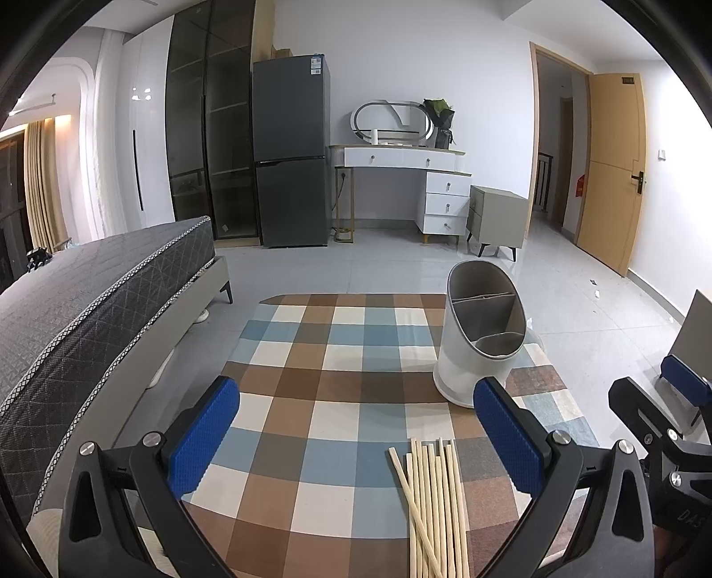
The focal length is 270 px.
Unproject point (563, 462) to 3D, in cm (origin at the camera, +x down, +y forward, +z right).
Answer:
(4.3, 4.8, 5.6)

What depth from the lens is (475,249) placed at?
1.93m

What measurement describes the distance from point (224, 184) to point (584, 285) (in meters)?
2.72

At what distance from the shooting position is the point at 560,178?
2.86 metres

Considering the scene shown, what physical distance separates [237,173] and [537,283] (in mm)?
2174

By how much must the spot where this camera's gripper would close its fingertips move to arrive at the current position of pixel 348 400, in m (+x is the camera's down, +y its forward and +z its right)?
(0.100, 0.231, -0.009)

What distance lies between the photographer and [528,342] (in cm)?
45.7

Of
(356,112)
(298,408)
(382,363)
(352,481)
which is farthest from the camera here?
(356,112)

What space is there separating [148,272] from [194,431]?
2.761 feet

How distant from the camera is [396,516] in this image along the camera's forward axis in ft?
0.71

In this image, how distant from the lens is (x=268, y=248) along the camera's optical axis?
6.248ft

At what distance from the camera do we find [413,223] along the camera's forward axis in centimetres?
232.4

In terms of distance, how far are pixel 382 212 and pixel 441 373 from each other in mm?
2141

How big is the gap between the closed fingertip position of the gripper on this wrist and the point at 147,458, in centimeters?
9.9

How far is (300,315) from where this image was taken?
54.6cm

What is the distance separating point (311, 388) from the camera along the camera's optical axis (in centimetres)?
38.0

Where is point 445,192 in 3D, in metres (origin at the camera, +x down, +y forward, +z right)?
(-0.772, 1.736, 0.632)

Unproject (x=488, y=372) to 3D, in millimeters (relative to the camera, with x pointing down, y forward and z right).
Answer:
(82, 293, 159)

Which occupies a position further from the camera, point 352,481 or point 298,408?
point 298,408

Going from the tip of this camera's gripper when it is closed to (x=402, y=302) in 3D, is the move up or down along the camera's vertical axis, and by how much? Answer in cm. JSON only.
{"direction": "up", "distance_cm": 3.7}

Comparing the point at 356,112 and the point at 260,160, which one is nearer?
the point at 260,160

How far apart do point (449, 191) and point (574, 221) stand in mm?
2014

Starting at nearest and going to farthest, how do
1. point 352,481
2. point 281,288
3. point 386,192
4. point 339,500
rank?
point 339,500, point 352,481, point 281,288, point 386,192

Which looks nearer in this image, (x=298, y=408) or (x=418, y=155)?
(x=298, y=408)

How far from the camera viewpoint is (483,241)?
170.8cm

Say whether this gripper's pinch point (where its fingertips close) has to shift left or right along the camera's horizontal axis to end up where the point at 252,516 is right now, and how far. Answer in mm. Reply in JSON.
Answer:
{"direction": "left", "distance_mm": 109}

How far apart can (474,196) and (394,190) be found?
70.1 centimetres
